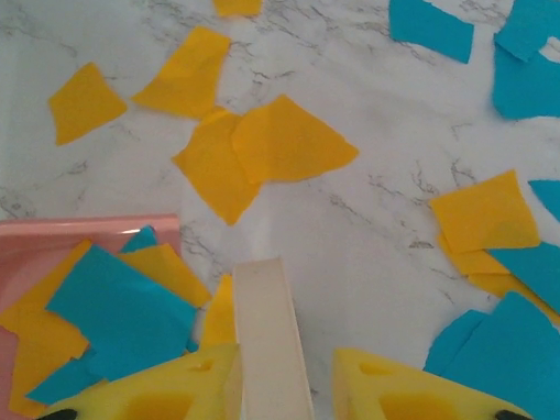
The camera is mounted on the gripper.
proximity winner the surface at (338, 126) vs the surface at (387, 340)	The surface at (387, 340)
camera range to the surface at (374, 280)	0.258 meters
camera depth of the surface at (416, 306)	0.253 meters
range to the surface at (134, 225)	0.261 meters
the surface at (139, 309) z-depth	0.246 meters
